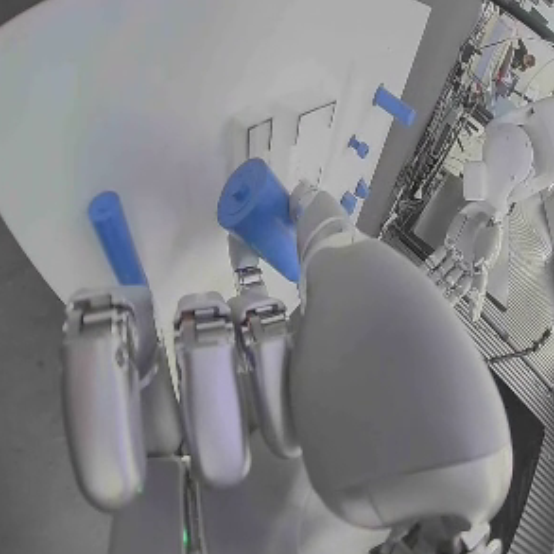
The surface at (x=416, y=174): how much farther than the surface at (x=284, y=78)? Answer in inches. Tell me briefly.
by 21.0 in
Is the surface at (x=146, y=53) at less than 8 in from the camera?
Yes.
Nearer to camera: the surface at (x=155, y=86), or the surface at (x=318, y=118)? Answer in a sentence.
It looks like the surface at (x=155, y=86) is nearer.
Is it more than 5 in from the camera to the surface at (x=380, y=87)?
Yes.
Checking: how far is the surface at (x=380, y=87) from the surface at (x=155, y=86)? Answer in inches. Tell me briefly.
Best guess: 8.3 in.
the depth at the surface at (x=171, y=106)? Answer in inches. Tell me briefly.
4.0 in or so.
